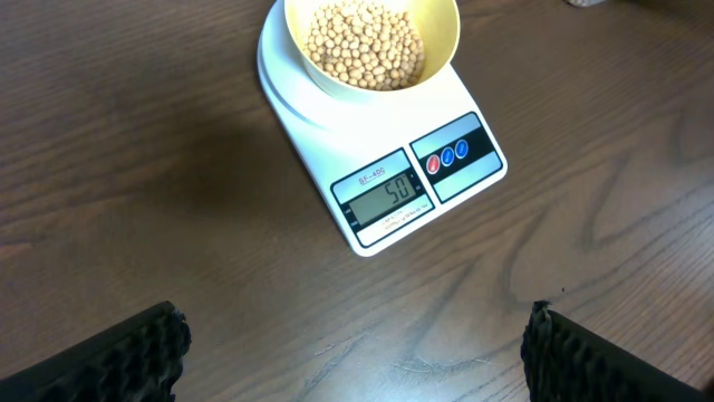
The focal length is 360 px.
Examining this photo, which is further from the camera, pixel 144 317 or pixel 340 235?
pixel 340 235

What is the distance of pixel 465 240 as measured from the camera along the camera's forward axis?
0.303m

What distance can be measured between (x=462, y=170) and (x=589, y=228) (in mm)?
134

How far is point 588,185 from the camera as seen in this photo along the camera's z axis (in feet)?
1.090

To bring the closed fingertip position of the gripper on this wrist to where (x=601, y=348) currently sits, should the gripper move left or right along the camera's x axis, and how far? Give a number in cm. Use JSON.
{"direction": "right", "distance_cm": 5.0}

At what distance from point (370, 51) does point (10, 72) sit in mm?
277

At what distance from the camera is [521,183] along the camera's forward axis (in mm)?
322

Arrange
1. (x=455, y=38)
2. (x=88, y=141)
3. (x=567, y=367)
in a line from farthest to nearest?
(x=88, y=141) > (x=455, y=38) > (x=567, y=367)

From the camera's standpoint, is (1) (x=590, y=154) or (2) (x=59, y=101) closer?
(2) (x=59, y=101)

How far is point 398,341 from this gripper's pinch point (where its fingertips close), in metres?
0.199

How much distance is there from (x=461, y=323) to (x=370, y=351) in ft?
0.248

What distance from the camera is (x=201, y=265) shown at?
0.877 feet

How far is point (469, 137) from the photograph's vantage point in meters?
0.301

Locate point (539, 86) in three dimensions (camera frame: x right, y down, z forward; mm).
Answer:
(173, -111, 347)

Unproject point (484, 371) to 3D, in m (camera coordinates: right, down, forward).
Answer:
(0.098, 0.133, 0.282)

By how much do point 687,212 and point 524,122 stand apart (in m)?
0.181

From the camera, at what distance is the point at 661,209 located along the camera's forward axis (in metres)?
0.339

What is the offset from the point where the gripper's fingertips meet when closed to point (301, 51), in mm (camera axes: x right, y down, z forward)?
(-35, -126, 128)

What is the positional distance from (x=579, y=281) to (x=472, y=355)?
117mm

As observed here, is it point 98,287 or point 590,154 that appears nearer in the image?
point 98,287

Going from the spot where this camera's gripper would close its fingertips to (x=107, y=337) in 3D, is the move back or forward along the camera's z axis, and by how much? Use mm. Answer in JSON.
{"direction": "back", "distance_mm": 23}

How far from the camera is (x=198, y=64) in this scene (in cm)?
30.0

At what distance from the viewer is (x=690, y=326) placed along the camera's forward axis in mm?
317

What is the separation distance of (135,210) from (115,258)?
0.037 m

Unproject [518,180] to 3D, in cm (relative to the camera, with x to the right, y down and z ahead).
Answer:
(14.1, -1.9, 32.2)

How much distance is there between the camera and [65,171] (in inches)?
10.51

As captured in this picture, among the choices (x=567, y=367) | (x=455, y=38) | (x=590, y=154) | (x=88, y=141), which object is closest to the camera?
(x=567, y=367)
